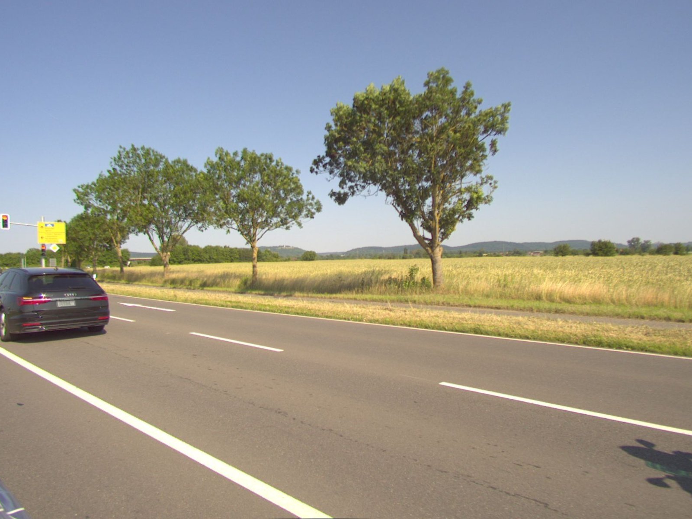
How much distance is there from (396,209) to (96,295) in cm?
1602

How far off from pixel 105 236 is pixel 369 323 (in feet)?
195

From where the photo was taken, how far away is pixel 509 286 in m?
19.7

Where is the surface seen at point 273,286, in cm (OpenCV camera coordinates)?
(-464, 171, 2728)

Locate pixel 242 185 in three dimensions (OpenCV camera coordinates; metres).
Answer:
(-6.79, -4.73, 28.02)

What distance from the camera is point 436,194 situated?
18.8 metres

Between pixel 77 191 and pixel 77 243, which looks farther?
pixel 77 243

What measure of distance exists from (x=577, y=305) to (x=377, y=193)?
10427 mm

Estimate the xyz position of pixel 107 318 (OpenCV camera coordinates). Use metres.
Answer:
(-4.72, 1.15, 8.31)

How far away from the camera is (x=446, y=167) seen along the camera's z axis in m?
19.6

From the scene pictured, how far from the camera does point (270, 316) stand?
12845 mm

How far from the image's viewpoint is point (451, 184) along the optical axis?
1897 centimetres

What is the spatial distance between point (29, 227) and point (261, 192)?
2709 cm

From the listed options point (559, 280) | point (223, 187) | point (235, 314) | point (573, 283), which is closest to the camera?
point (235, 314)

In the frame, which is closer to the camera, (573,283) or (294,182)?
(573,283)

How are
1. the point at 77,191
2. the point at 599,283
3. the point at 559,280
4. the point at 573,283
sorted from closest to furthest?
the point at 599,283, the point at 573,283, the point at 559,280, the point at 77,191

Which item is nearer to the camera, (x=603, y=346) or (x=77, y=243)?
(x=603, y=346)

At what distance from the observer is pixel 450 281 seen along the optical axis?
74.0ft

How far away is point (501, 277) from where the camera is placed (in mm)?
22292

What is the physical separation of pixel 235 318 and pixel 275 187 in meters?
18.7

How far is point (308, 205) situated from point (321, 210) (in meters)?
0.97

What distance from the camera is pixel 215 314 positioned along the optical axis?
13.4 metres

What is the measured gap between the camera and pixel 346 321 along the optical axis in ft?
38.5
